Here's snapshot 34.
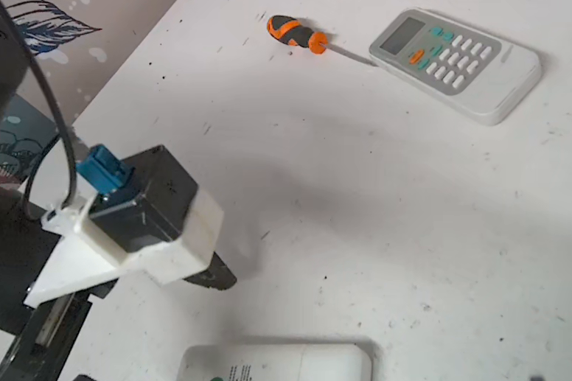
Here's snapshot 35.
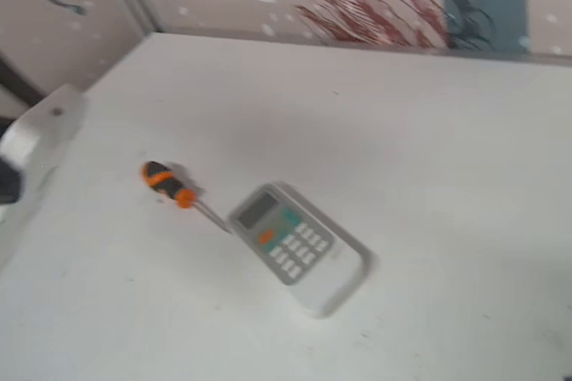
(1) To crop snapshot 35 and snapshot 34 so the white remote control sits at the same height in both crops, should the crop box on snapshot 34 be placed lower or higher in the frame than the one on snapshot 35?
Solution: Higher
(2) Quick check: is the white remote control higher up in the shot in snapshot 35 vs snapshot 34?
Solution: No
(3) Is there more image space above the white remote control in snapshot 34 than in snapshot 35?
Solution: No
